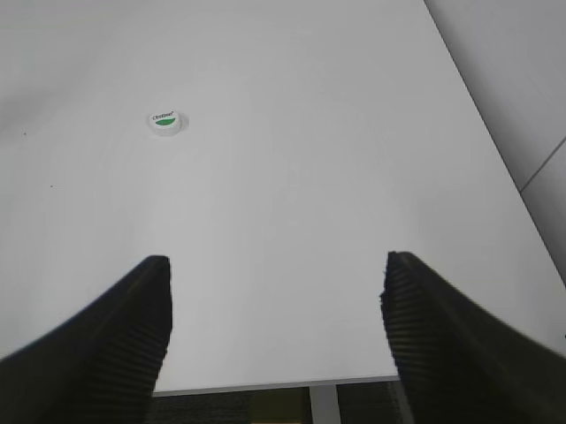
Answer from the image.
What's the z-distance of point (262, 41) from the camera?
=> 56.9 centimeters.
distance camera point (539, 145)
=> 47.3 centimeters.
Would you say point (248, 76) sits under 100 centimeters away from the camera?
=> Yes.
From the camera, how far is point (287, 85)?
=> 52.1 centimeters.
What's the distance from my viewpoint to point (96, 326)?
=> 8.2 centimeters.
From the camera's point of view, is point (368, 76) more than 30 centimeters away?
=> Yes.
